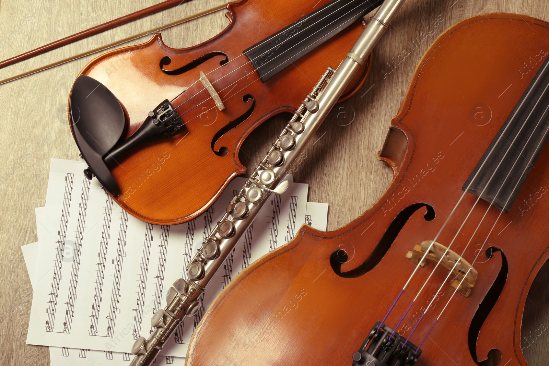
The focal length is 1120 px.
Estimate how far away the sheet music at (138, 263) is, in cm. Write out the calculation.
Edge pixels: (35, 225), (326, 225)
Physical size ≈ 33.4 cm
Size in the image = 326 - 35 = 291 px
Distance = focal length · physical size / size in the image = 1120 · 33.4 / 291 = 128.5 cm
